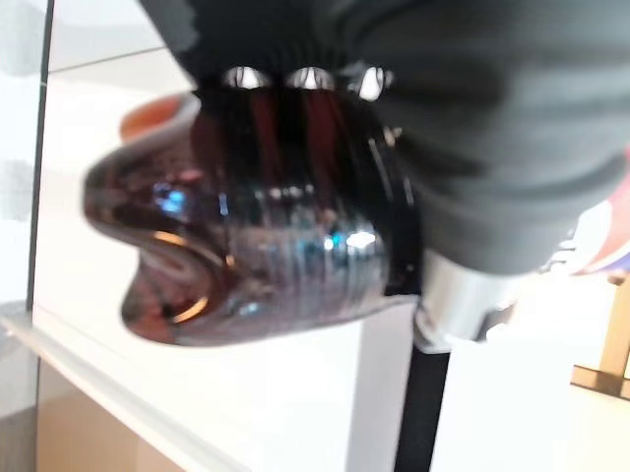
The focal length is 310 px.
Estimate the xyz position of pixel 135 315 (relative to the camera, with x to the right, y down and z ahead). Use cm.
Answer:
(-4.8, 1.6, 7.9)

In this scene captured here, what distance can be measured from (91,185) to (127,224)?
13 millimetres

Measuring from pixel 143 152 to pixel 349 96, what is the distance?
0.049 metres

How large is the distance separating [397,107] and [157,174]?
0.051m

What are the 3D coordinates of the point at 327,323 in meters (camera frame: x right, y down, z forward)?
(0.002, 0.020, 0.087)

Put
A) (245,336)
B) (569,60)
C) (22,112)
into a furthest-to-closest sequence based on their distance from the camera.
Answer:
1. (22,112)
2. (245,336)
3. (569,60)

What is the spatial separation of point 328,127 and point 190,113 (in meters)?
0.032

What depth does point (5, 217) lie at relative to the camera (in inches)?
23.19

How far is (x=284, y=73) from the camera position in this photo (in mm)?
74

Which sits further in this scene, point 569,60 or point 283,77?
point 283,77

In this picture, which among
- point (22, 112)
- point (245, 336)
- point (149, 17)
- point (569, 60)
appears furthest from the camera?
point (22, 112)

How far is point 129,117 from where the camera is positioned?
0.087 m

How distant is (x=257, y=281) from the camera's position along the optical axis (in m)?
0.072

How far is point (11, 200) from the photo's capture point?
59.2 cm

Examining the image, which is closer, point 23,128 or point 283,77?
point 283,77

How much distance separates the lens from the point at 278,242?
0.071 metres

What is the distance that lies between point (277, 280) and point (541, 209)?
2.12 inches

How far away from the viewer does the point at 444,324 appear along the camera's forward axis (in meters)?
0.076

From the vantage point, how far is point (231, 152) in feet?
0.231

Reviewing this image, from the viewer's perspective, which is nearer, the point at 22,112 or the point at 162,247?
the point at 162,247

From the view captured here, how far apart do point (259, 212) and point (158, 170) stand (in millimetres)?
23

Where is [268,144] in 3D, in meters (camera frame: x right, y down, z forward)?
(-0.012, -0.025, 0.072)

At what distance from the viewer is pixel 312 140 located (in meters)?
0.072
